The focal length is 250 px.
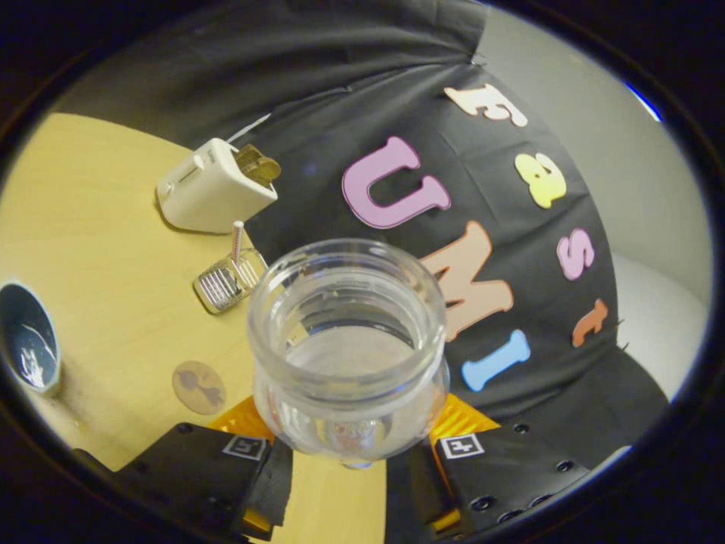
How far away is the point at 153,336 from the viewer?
21.7 cm

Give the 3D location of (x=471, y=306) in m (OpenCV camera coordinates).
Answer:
(0.365, 0.128, 0.765)

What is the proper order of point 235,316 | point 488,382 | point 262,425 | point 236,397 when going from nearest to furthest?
point 262,425, point 236,397, point 235,316, point 488,382

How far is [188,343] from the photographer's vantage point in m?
0.267

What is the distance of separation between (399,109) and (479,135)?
0.334 m

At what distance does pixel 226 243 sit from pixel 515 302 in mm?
922

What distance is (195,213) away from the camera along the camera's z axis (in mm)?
355

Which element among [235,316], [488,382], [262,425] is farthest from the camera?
[488,382]

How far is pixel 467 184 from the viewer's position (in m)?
0.759

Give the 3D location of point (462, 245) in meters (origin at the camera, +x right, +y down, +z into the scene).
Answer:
(0.327, -0.100, 0.762)

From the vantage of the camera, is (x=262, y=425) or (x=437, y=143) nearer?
(x=262, y=425)

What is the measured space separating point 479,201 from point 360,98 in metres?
0.665

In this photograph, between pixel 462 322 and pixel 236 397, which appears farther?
pixel 462 322

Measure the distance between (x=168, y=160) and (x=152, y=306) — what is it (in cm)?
44.5

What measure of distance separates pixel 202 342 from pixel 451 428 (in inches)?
13.67

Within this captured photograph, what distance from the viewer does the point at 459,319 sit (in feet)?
2.514

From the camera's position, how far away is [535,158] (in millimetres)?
752

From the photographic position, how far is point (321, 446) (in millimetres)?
75

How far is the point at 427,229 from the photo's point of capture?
76.8 centimetres

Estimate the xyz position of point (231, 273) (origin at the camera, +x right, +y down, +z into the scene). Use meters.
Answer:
(-0.193, 0.000, 0.331)

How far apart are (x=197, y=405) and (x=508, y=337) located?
927 millimetres

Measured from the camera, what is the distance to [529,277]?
764 millimetres

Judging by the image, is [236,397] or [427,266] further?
[427,266]
